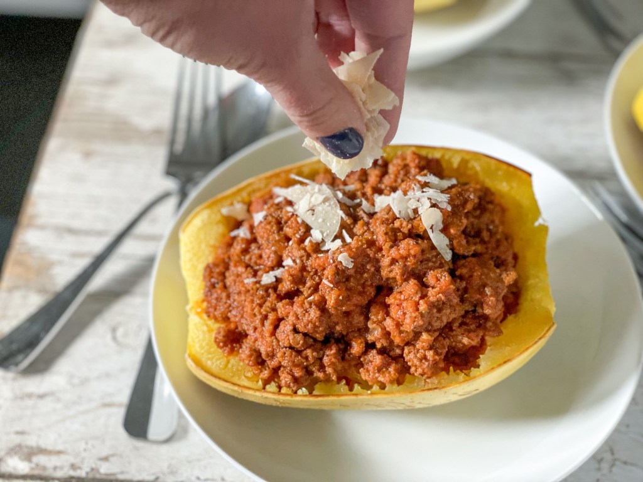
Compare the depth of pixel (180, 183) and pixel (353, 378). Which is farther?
pixel (180, 183)
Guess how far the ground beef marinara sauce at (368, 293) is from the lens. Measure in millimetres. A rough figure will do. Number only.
396
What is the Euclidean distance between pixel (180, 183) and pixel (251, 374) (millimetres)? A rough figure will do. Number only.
169
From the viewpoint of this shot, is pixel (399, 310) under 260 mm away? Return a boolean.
False
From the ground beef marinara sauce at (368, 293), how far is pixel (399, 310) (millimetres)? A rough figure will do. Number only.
17
